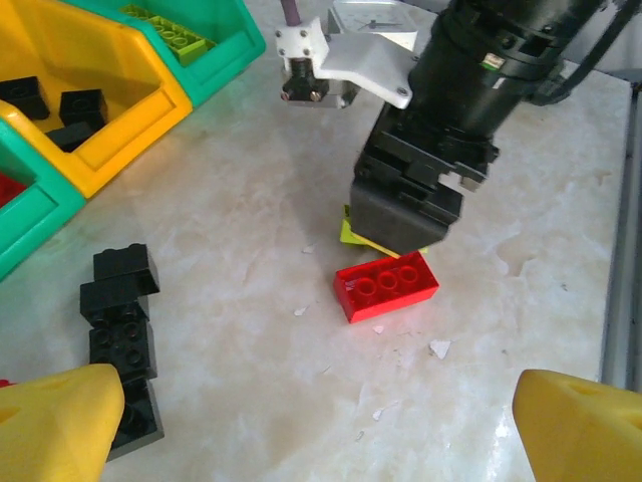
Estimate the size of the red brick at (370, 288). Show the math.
Real size ≈ 6.8 cm
Edges: (337, 299), (431, 270)
Apparent size = sqrt((431 - 337)^2 + (299 - 270)^2) = 98 px
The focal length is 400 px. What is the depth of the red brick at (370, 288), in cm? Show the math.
Distance from the camera = focal length * real size / apparent size = 400 * 6.8 / 98 = 27.8 cm
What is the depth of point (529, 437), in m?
0.089
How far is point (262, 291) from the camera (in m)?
0.276
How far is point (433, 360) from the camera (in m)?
0.259
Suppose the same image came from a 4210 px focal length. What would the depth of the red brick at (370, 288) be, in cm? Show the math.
Distance from the camera = focal length * real size / apparent size = 4210 * 6.8 / 98 = 292.1 cm
